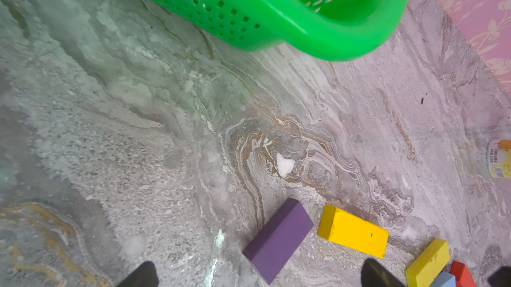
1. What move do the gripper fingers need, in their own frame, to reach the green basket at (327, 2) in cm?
4.7 cm to the right, 10.4 cm up and 11.3 cm forward from the fingertips.
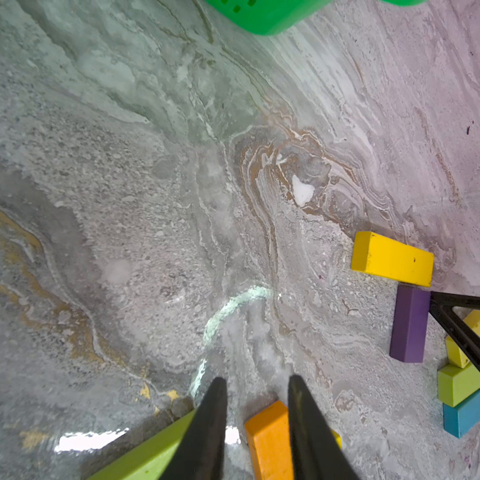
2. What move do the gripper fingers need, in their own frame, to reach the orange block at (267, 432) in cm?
0.6 cm to the right, 8.3 cm down and 3.2 cm forward from the fingertips.
